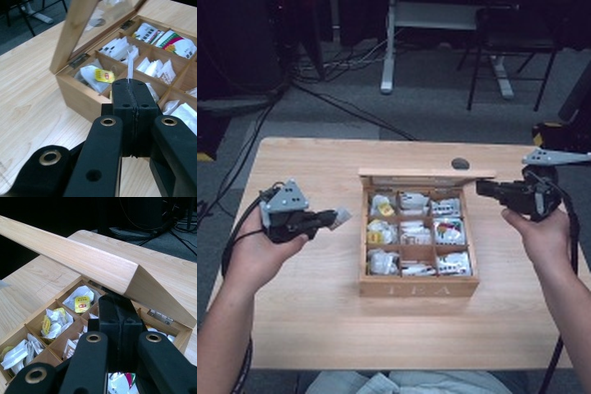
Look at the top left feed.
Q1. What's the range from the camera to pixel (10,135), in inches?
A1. 11.8

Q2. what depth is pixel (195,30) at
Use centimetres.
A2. 44.8

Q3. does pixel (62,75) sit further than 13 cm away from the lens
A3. yes

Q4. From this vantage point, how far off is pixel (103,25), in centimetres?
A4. 28.7

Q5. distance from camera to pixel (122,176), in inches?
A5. 9.4

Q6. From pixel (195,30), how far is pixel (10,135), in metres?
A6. 0.488

